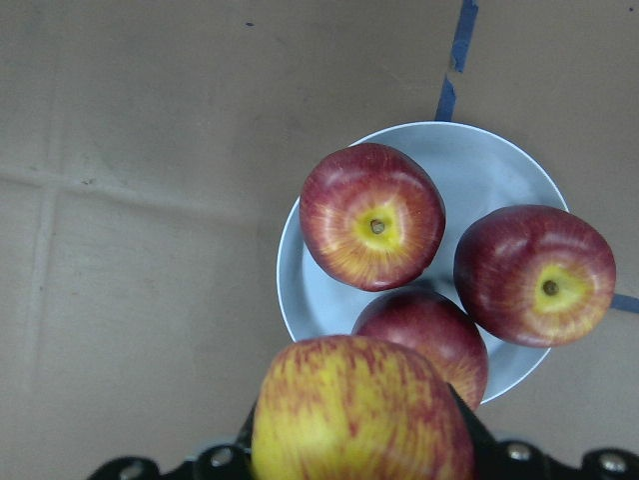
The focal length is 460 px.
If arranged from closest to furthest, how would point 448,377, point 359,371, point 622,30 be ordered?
point 359,371 < point 448,377 < point 622,30

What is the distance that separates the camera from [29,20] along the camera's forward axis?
0.920 feet

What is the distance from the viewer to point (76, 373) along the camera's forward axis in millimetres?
319

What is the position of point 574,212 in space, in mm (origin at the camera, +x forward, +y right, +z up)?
(292, 160, 18)

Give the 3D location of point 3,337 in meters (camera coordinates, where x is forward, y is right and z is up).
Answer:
(0.315, -0.217, -0.065)

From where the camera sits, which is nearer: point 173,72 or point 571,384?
point 173,72

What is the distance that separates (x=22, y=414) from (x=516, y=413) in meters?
0.345

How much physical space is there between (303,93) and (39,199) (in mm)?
183

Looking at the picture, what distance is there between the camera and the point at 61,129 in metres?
0.291

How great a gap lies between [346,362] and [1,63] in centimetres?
29.7

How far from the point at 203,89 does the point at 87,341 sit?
0.185 m

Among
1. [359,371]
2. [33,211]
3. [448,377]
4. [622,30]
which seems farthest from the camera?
[33,211]

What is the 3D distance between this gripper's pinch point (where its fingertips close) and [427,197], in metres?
0.110

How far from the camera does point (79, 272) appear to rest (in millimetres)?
307

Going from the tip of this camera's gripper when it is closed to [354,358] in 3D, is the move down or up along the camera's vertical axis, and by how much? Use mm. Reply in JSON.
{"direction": "up", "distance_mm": 26}

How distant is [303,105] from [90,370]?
0.229 metres

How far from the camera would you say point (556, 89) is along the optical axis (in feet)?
0.922

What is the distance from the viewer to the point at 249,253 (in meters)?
0.302

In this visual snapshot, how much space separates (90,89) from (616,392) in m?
0.397

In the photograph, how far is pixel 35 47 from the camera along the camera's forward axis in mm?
283

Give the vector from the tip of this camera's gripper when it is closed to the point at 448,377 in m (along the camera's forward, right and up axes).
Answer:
(0.074, 0.053, -0.011)

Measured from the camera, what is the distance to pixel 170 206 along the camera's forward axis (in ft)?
0.978

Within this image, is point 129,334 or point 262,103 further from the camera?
point 129,334

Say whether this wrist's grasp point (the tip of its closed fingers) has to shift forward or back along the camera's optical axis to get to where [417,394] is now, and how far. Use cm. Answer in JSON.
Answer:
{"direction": "back", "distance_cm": 4.0}

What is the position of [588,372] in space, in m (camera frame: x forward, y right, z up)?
(0.312, 0.181, -0.088)

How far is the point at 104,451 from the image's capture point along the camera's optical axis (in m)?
0.329

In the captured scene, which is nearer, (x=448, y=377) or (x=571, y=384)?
(x=448, y=377)
